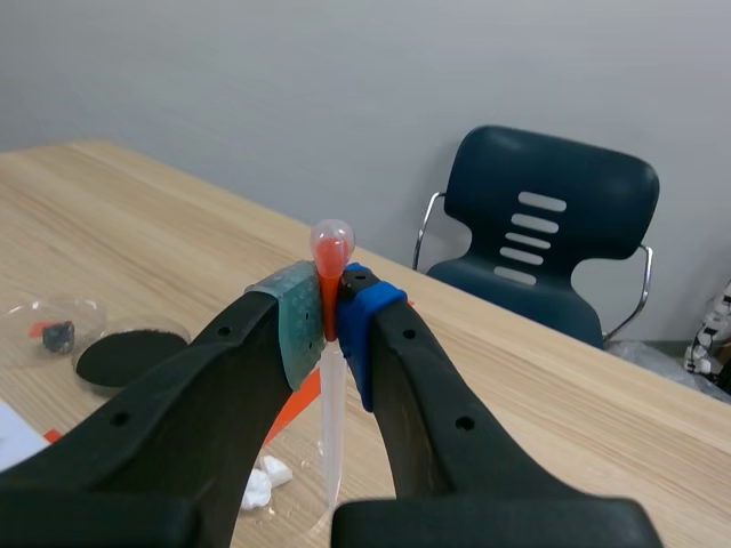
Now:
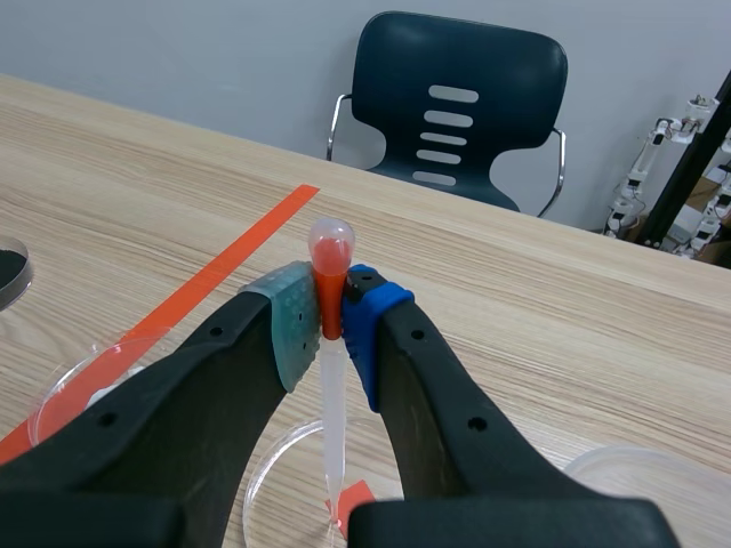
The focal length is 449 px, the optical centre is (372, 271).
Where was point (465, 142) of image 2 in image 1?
[549, 245]
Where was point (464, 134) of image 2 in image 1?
[549, 238]
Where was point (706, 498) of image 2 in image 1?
out of view
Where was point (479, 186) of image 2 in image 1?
[559, 289]
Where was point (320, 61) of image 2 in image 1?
[420, 160]
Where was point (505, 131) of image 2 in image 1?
[590, 241]
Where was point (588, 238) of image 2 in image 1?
[656, 380]
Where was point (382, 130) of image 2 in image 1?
[469, 226]
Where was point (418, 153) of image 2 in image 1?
[502, 250]
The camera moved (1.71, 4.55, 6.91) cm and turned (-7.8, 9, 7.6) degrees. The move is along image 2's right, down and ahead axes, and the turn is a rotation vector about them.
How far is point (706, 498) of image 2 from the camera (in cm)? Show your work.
Same point in image 1: out of view, so can't triangulate
Depth by eye: about 22.8 cm
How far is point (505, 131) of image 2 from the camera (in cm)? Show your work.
Same point in image 1: (590, 241)
Lens distortion: small
With the camera's turn undone = (590, 241) rotated by (7.8, -9, -7.6) degrees = (503, 159)
Parallax in y = 159 - 131 = 28 px
Pixels from centre = 159 - 271 = -112 px
Depth = (focal length * move down - pixels from centre * move ahead) / parallax = (449 * 4.55 - (-112) * 6.91) / 28 = (2042.95 - (-773.92)) / 28 = 2816.87 / 28 = 100.6 cm
